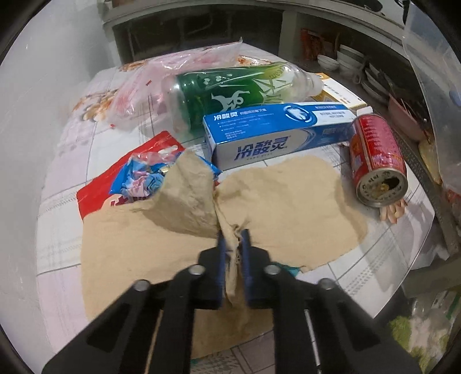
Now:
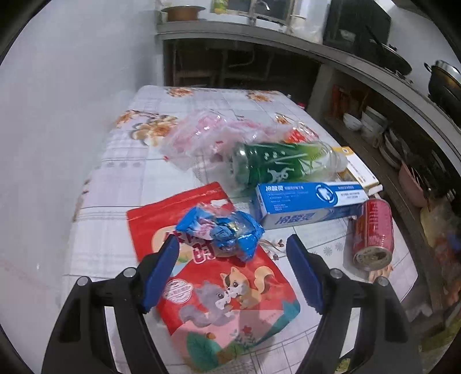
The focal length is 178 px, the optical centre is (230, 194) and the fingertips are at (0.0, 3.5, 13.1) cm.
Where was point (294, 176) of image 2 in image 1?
[253, 101]
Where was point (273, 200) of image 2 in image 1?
[224, 128]
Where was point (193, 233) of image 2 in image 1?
[127, 192]
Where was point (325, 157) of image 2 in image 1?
[288, 74]
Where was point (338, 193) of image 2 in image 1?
[317, 112]
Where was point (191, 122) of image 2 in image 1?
[129, 81]
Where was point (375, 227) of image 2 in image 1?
[377, 145]
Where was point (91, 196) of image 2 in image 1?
[47, 187]
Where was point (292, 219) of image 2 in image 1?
[258, 149]
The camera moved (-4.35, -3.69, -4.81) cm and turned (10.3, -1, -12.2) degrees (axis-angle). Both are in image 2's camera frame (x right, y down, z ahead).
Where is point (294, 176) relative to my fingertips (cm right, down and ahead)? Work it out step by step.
In image 1: (253, 101)
Lens distortion: too large to triangulate
Depth by eye: about 23.5 cm
Right of the camera: about 8.9 cm
Down from the camera: about -2.6 cm
Offset = (right, down, depth) - fingertips = (8.9, -2.6, 23.5) - (0.0, 3.5, 13.1) = (8.9, -6.1, 10.4) cm
If I closed now, would that point be between the fingertips? no
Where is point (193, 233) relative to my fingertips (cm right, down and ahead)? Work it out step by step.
In image 1: (127, 192)
Lens distortion: too large to triangulate
Depth by eye: about 16.9 cm
Right of the camera = (x - centre x) * depth / focal length = (193 - 230) * 16.9 / 178 = -3.5 cm
Down from the camera = (y - centre y) * depth / focal length = (233 - 194) * 16.9 / 178 = 3.7 cm
Offset = (right, down, depth) - fingertips = (-3.5, 3.7, 16.9) - (0.0, 3.5, 13.1) = (-3.5, 0.2, 3.8) cm
If I closed now, would that point be between the fingertips? no
